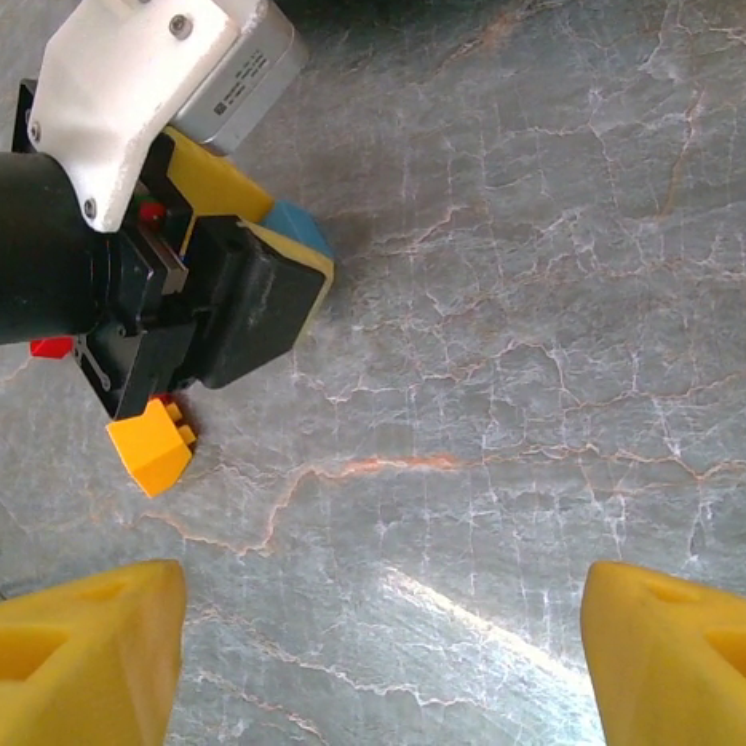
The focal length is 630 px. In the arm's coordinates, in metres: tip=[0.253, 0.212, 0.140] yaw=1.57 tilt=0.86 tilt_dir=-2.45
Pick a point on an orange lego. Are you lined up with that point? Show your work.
Orange lego: at (150, 446)
Spot straight below the gripper: (627, 527)
Gap right in the image ≈ -0.214 m
Gap up in the image ≈ 0.028 m
Image right, in the arm's axes = (cos(yaw), sin(yaw)) = (cos(1.57), sin(1.57)) = (0.001, 1.000)
Image up, in the arm's axes = (-sin(yaw), cos(yaw)) = (-1.000, 0.001)
Move = gap right × image right + gap up × image up = -0.214 × (0.001, 1.000) + 0.028 × (-1.000, 0.001) = (-0.028, -0.214) m
New position = tip + move = (0.253, 0.212) + (-0.028, -0.214) = (0.225, -0.002) m
Length of the move = √((-0.028)² + (-0.214)²) = 0.216 m
Lined up (within 0.02 m)? 0.216 ≥ 0.02, so no
